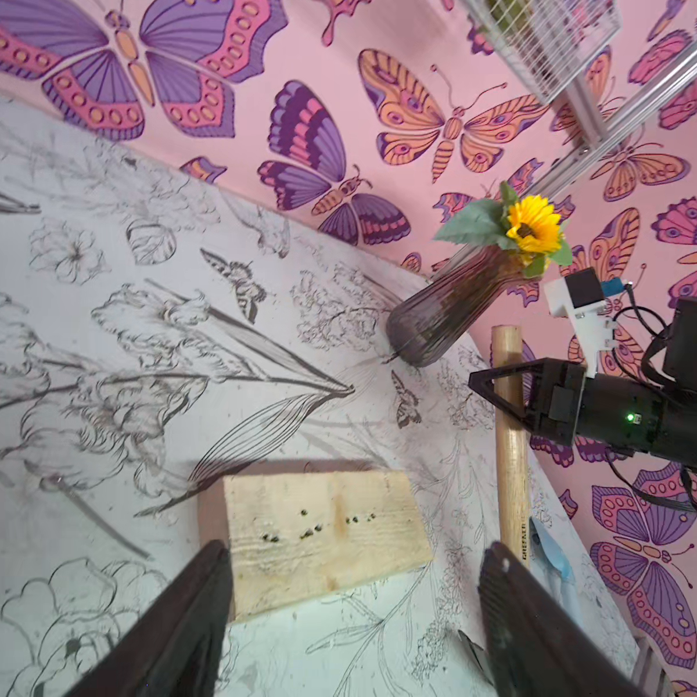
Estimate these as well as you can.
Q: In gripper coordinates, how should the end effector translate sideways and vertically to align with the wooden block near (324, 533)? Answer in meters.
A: 0.026 m left, 0.168 m down.
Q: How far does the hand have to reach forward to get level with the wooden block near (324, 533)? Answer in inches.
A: 5.5 in.
